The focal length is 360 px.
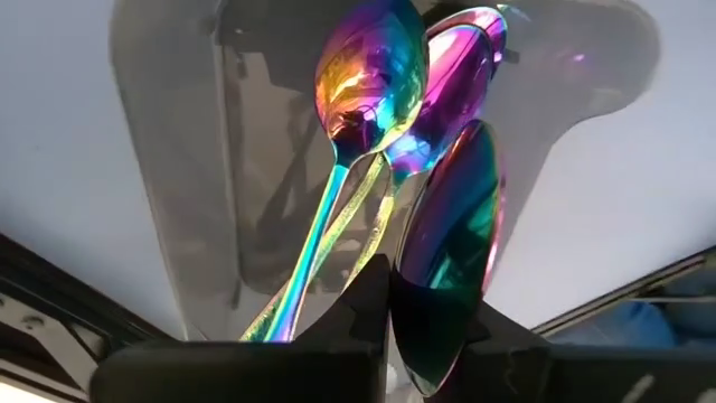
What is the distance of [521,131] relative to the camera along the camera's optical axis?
201 mm

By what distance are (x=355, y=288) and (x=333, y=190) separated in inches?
2.62

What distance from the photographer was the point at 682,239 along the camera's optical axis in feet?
0.981

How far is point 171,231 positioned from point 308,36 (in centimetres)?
12.4

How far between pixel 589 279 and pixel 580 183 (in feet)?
0.387

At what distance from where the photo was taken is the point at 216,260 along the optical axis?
21.1 centimetres

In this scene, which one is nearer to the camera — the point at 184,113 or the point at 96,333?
the point at 184,113

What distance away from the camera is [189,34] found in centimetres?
14.1

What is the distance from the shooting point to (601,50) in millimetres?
181

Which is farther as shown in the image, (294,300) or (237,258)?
(237,258)

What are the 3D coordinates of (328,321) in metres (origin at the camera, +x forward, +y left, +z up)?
(0.065, 0.006, -0.021)

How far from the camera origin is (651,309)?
33.6 centimetres

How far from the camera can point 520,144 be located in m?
0.206

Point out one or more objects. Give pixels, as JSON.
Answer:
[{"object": "iridescent spoon", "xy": [449, 242]}]

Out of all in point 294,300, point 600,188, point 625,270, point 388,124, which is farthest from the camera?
point 625,270

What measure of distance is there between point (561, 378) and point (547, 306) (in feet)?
1.070

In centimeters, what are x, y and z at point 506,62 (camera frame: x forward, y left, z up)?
(17.4, -7.0, 6.9)

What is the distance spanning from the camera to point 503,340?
0.192 feet
